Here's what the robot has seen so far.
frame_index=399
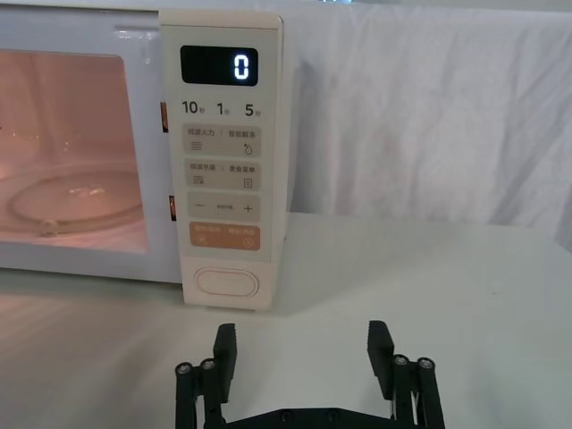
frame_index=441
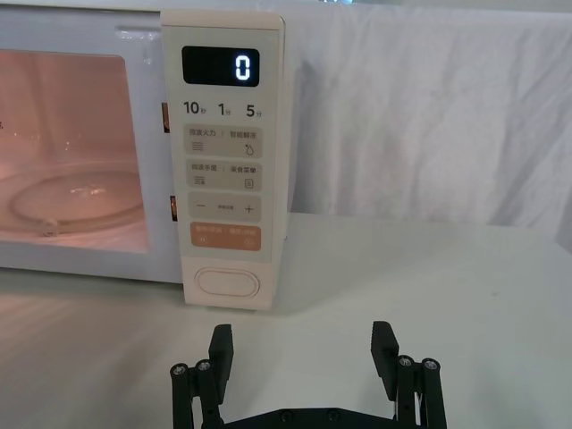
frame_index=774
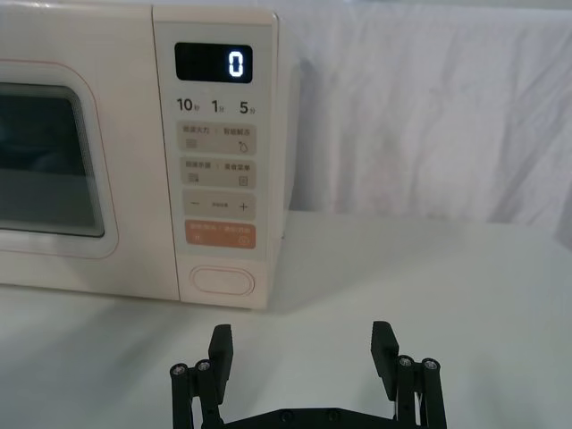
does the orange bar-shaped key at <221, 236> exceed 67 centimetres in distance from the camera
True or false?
False.
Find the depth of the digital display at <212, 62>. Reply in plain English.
Close to 23.2 centimetres.
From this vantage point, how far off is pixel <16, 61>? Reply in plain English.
That's 24.3 centimetres.
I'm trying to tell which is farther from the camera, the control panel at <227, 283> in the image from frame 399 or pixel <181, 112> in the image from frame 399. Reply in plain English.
The control panel at <227, 283> in the image from frame 399, it's more distant.
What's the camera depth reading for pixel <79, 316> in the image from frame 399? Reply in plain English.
It's roughly 31.7 centimetres from the lens.
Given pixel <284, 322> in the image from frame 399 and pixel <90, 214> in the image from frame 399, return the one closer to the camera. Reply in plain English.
I'd say pixel <284, 322> in the image from frame 399.
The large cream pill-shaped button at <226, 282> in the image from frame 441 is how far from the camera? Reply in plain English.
The large cream pill-shaped button at <226, 282> in the image from frame 441 sits about 30.8 centimetres away.
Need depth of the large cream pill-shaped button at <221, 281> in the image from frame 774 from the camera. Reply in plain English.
I'd say 30.7 centimetres.
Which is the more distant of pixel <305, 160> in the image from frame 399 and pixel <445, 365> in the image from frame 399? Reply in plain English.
The more distant is pixel <305, 160> in the image from frame 399.
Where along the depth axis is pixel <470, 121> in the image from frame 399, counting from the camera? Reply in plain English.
Somewhere near 55.5 centimetres.
